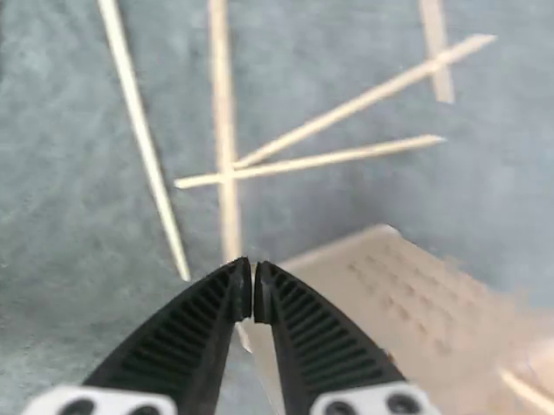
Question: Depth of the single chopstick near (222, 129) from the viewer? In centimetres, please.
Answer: 26.7 cm

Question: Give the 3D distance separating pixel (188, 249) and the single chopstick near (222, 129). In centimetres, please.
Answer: 8.9 cm

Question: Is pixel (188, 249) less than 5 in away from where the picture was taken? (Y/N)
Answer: N

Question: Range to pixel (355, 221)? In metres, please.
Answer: 0.332 m

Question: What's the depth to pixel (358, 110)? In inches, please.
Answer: 12.0 in

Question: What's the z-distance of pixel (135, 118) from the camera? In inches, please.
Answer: 9.7 in

